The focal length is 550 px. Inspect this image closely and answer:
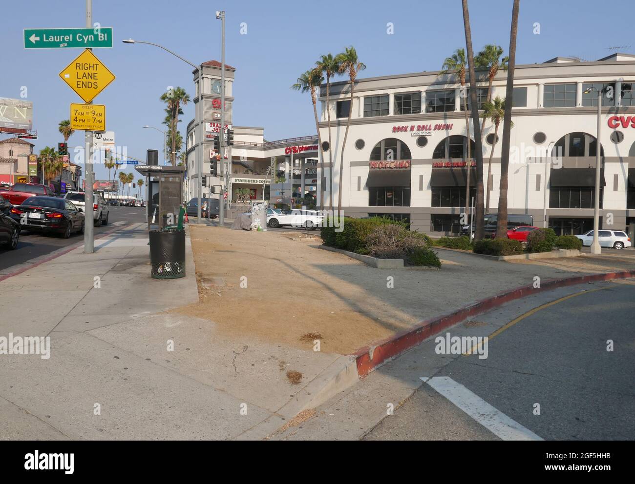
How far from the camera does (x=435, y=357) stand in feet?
24.6

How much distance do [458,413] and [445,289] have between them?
25.0 feet

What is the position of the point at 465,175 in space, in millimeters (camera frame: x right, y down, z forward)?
(12546, -5643, 46438)

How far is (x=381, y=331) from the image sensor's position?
8.19 meters

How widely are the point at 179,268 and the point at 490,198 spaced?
129 ft

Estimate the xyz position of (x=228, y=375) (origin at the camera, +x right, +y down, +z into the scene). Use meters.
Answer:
(-0.96, 1.44, 5.92)

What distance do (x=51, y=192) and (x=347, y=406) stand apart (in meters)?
31.8

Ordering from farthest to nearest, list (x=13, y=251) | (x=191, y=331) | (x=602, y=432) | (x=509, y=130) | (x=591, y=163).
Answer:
(x=591, y=163)
(x=509, y=130)
(x=13, y=251)
(x=191, y=331)
(x=602, y=432)

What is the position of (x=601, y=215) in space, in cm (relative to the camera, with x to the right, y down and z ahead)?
(2250, -211, 4353)

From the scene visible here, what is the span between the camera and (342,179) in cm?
5203

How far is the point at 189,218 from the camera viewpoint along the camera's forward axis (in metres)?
42.8

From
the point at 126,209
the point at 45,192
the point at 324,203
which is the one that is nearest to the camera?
the point at 45,192

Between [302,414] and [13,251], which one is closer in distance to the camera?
[302,414]

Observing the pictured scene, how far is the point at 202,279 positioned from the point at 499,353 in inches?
232

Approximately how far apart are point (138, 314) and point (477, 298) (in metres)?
7.15

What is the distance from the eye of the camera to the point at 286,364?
20.8 ft

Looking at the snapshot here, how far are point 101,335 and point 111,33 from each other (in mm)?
9491

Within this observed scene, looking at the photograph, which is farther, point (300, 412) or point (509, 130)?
point (509, 130)

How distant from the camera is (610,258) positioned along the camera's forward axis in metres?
26.2

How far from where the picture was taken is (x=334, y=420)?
5.22 meters

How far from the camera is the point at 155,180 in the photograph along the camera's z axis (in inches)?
996

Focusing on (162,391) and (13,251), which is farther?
(13,251)

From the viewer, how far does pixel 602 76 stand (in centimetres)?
4272
